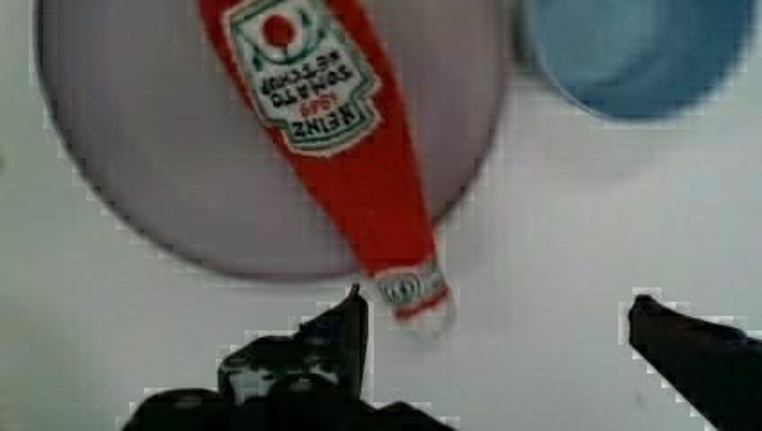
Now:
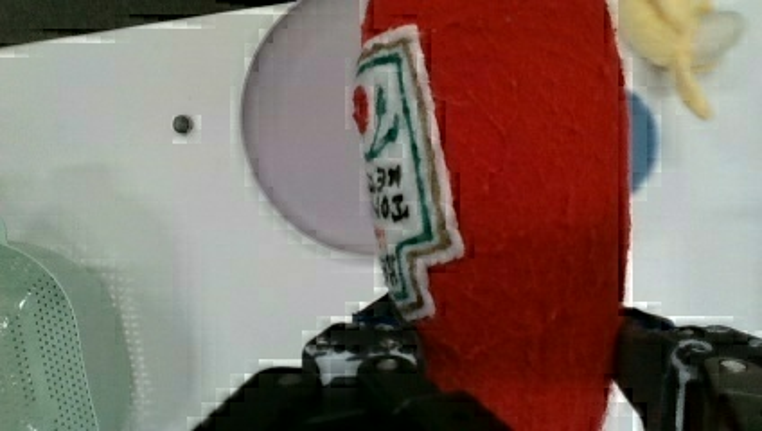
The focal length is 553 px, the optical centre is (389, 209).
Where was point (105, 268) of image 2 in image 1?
out of view
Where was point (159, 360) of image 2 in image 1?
out of view
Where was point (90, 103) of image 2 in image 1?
out of view
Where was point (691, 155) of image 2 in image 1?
out of view
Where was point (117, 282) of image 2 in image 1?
out of view
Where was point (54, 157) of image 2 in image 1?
out of view
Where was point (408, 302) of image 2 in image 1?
moved
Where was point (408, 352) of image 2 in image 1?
on the gripper
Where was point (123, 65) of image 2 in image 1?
out of view
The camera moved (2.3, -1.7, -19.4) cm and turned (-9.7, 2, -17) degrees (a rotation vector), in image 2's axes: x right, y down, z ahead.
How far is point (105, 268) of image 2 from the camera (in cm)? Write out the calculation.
Match in image 1: out of view, so can't triangulate
Depth: about 47.7 cm
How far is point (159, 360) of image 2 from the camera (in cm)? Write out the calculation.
Match in image 1: out of view, so can't triangulate
Depth: about 47.7 cm
